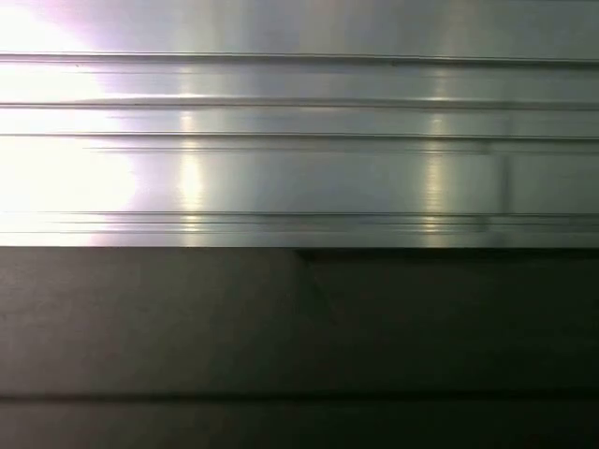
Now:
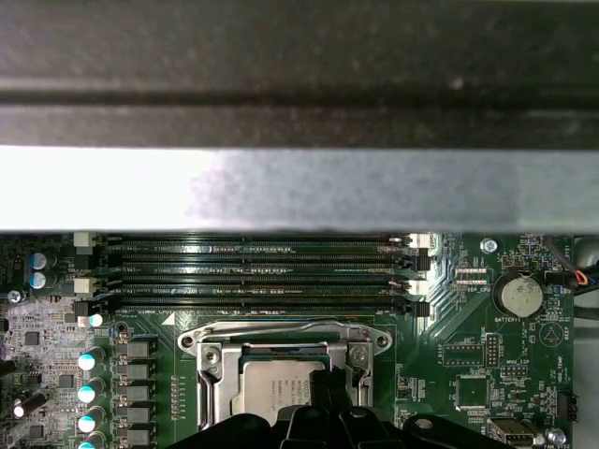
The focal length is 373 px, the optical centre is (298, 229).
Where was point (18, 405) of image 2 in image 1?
out of view
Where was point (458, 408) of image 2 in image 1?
out of view
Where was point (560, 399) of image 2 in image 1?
out of view
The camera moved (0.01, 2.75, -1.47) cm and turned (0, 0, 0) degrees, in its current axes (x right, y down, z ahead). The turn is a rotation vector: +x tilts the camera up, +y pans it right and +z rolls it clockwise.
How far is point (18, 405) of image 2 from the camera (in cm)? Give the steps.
Same point in image 1: out of view, so can't triangulate
Estimated depth ≈ 16.5 cm
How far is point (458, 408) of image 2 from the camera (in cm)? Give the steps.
Same point in image 1: out of view, so can't triangulate
Estimated depth ≈ 18.1 cm
